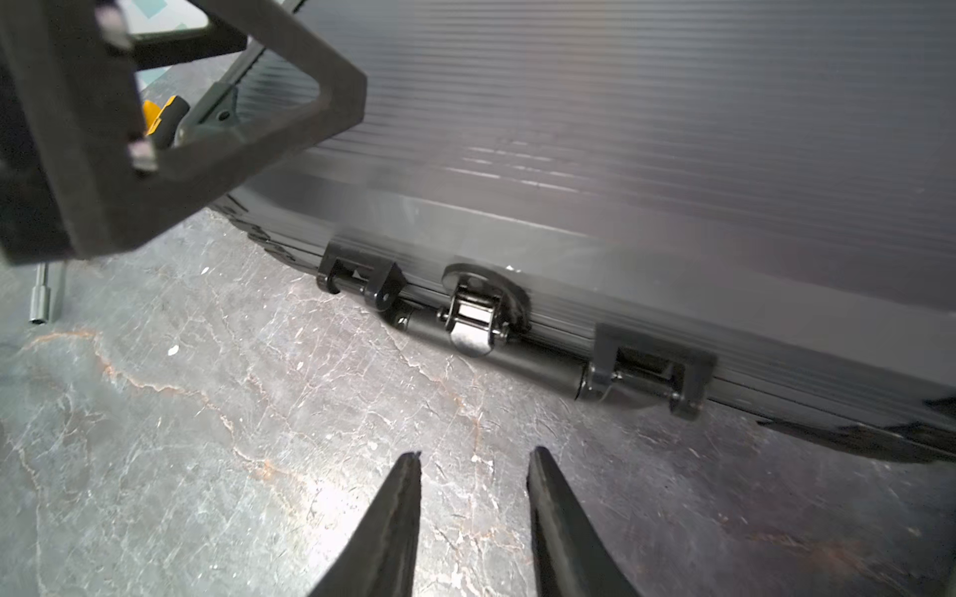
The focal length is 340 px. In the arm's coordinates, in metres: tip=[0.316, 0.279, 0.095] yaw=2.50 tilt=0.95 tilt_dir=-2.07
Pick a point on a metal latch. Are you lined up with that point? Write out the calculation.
Metal latch: pixel (486, 312)
Spot straight below the gripper: (504, 477)
Offset right in the image: about 0.003 m
Offset up in the image: about 0.053 m
Image right, in the arm's axes = (cos(yaw), sin(yaw)) = (cos(2.50), sin(2.50)) = (-0.801, 0.598)
Image up, in the arm's axes = (-sin(yaw), cos(yaw)) = (-0.598, -0.801)
Move = offset right * image right + offset up * image up = 0.003 * (-0.801, 0.598) + 0.053 * (-0.598, -0.801) = (-0.034, -0.041) m
New position = tip + move = (0.316, 0.279) + (-0.034, -0.041) = (0.282, 0.238) m
Length of the move = sqrt((-0.034)^2 + (-0.041)^2) = 0.053 m
Lined up (within 0.02 m)? 0.053 >= 0.02, so no
